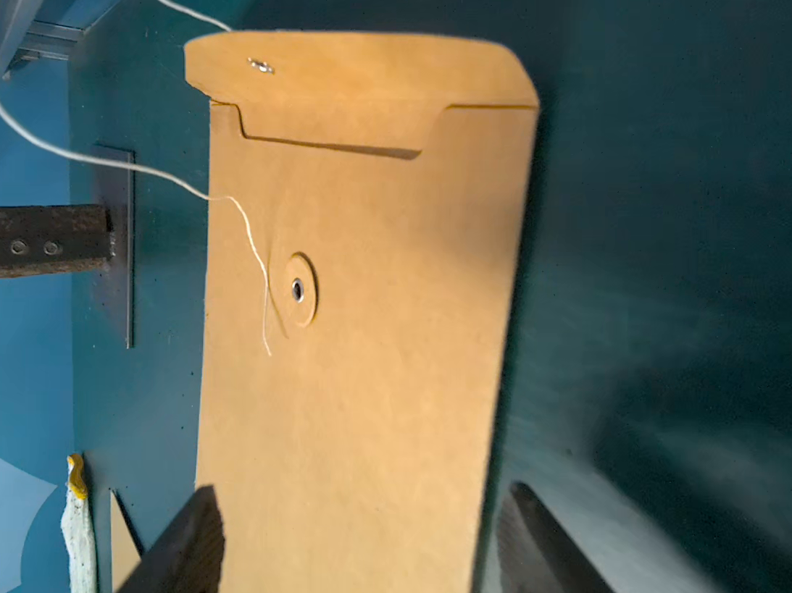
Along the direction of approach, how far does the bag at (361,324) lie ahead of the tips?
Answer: 6.3 centimetres
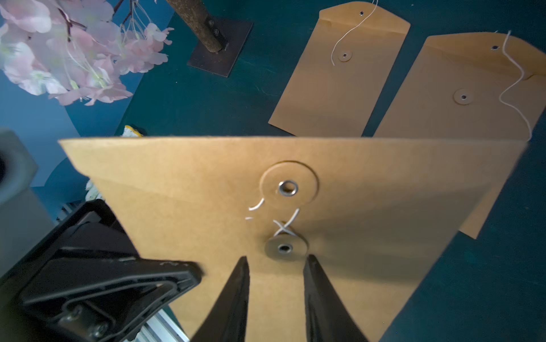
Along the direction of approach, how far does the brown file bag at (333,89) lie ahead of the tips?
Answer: 32.4 centimetres
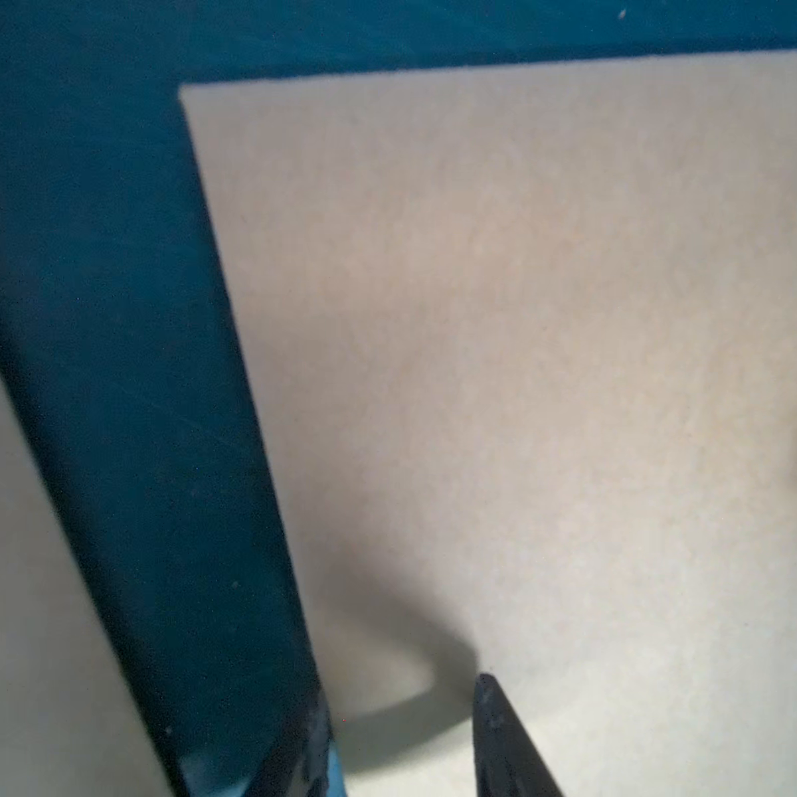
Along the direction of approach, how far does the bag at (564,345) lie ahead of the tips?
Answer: 2.6 centimetres
